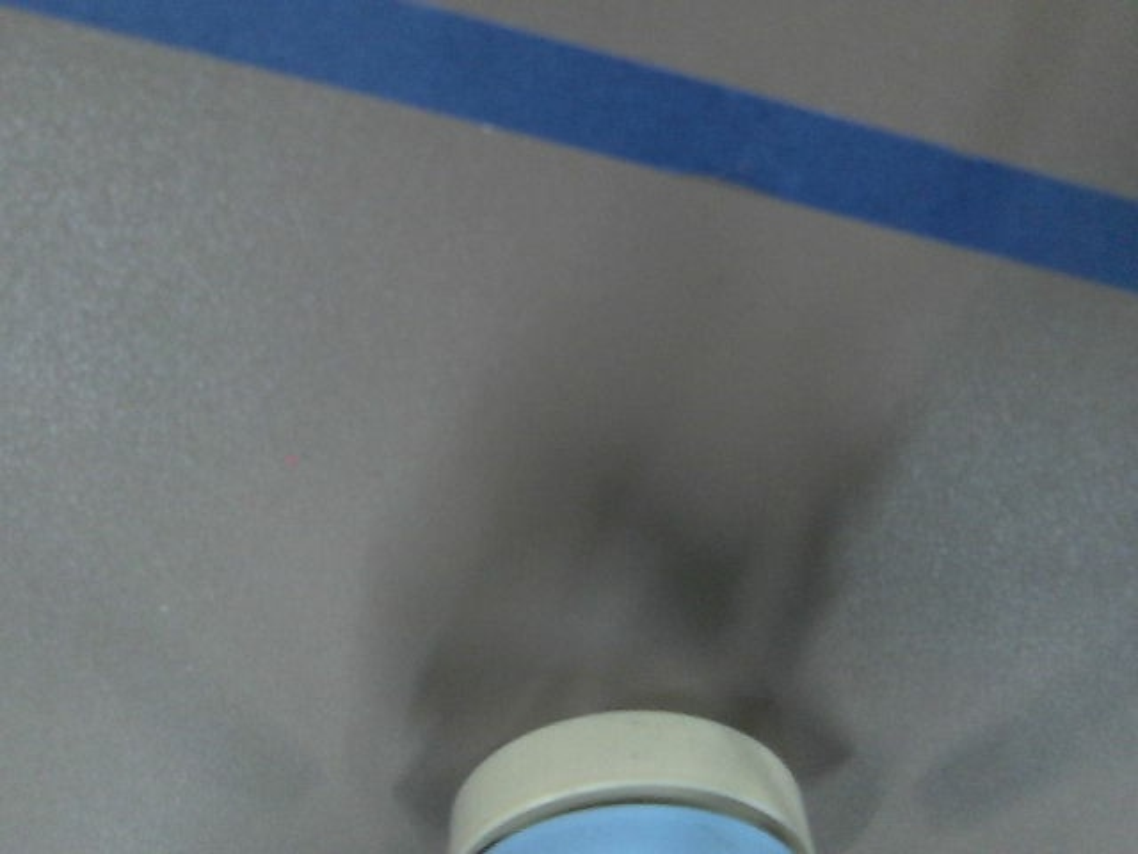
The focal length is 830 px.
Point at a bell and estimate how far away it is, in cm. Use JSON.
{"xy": [632, 792], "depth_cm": 13.1}
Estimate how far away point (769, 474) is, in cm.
12.8
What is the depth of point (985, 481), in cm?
12.9
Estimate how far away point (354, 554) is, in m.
0.135
